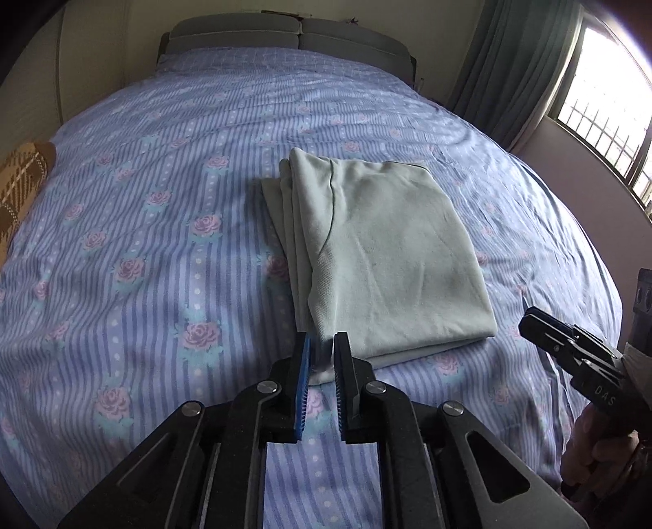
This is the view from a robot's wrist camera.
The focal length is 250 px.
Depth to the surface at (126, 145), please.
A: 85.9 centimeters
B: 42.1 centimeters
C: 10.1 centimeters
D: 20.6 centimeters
D: 20.6 centimeters
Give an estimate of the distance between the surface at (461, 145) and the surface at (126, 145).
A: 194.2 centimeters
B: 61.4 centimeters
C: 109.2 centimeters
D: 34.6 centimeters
B: 61.4 centimeters
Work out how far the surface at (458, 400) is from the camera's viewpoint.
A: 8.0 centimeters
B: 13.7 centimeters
B: 13.7 centimeters
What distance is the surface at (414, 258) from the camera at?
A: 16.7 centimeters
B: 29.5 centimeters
A: 16.7 centimeters
